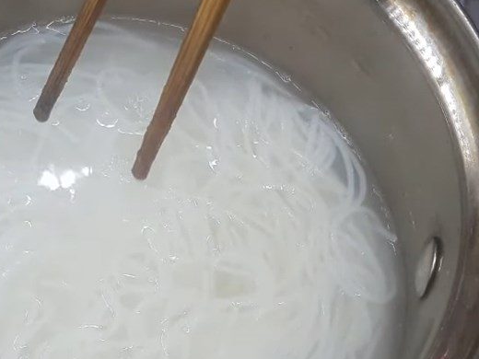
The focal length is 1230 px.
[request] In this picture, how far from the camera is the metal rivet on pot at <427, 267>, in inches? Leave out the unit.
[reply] 14.1
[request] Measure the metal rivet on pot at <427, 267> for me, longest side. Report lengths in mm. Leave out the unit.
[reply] 18
